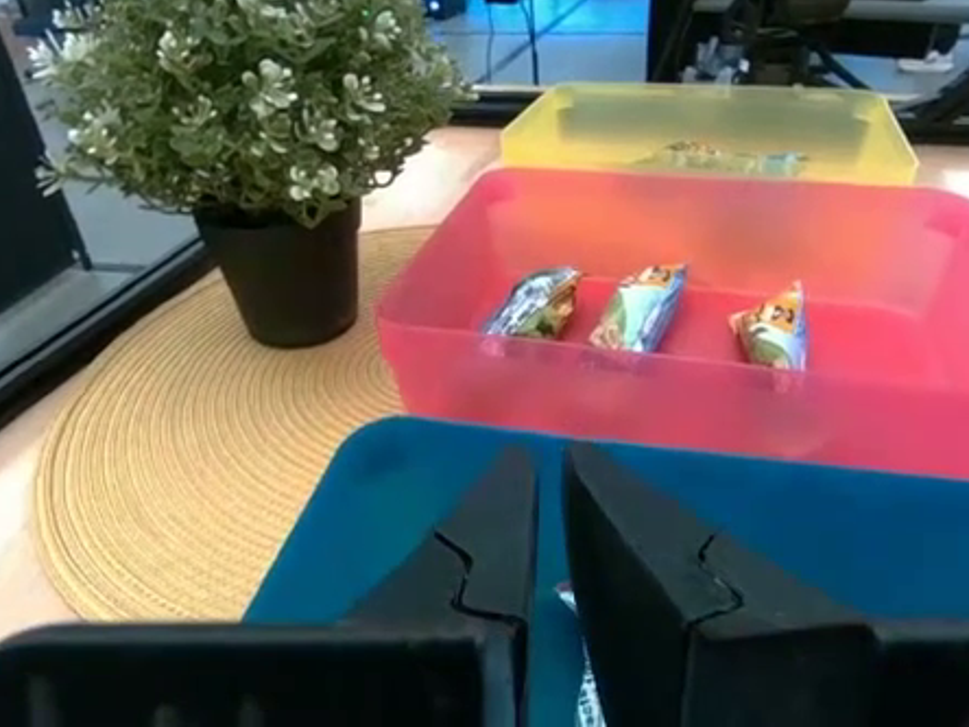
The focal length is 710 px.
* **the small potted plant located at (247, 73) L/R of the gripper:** left
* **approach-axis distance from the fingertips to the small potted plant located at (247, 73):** 21cm
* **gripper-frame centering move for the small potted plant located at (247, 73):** left 10cm and up 6cm
